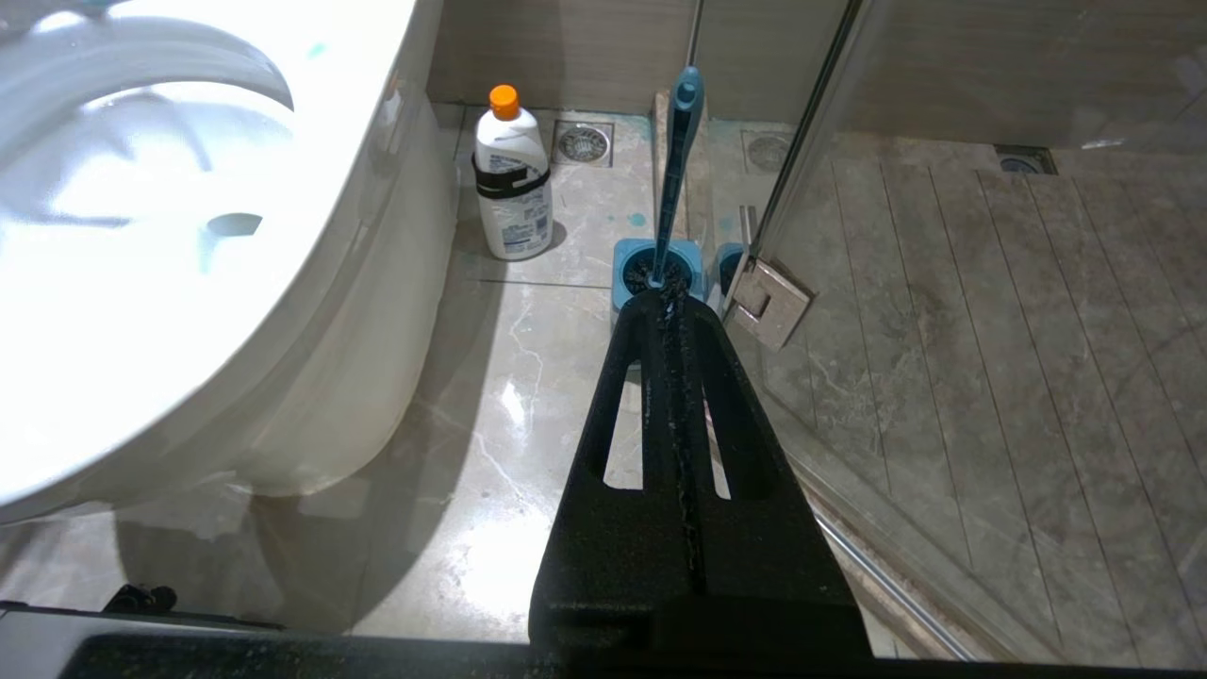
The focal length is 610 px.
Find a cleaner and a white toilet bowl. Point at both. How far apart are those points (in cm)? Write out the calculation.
Cleaner: at (509, 152), depth ~ 67.7 cm
White toilet bowl: at (215, 331), depth ~ 35.3 cm
Offset across the image ~ 23.8 cm
Depth offset = 67.7 - 35.3 = 32.4 cm
Straight-line distance = sqrt(offset across the image**2 + depth offset**2) = sqrt(23.8**2 + 32.4**2) = 40.2 cm
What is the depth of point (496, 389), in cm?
76.0
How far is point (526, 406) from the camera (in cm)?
74.7
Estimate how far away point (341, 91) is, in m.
0.472
